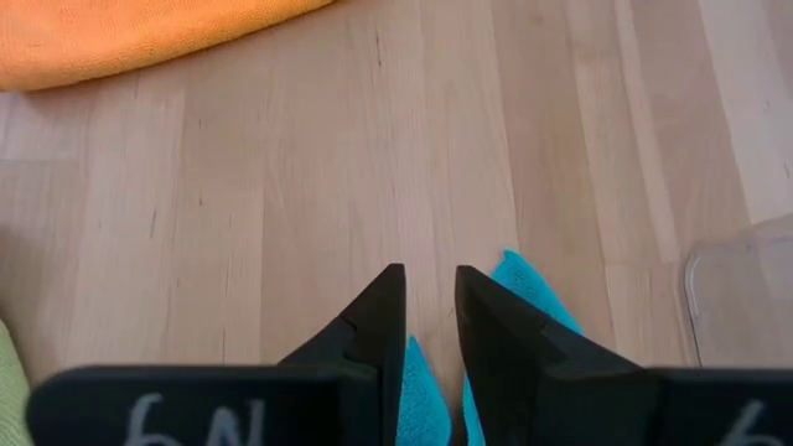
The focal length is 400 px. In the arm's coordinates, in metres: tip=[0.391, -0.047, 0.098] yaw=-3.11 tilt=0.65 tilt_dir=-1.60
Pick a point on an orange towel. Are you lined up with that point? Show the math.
Orange towel: at (72, 41)
Spot straight below the gripper: (408, 315)
Offset right in the image ≈ -0.188 m
Offset up in the image ≈ 0.146 m
Image right, in the arm's axes = (cos(yaw), sin(yaw)) = (cos(-3.11), sin(-3.11)) = (-1.000, -0.032)
Image up, in the arm's axes = (-sin(yaw), cos(yaw)) = (0.032, -1.000)
Move = offset right × image right + offset up × image up = -0.188 × (-1.000, -0.032) + 0.146 × (0.032, -1.000) = (0.193, -0.140) m
Goal = tip + move = (0.391, -0.047) + (0.193, -0.140) = (0.584, -0.187) m
Length of the move = √(0.193² + (-0.140)²) = 0.238 m
Lined up (within 0.02 m)? 0.238 ≥ 0.02, so no
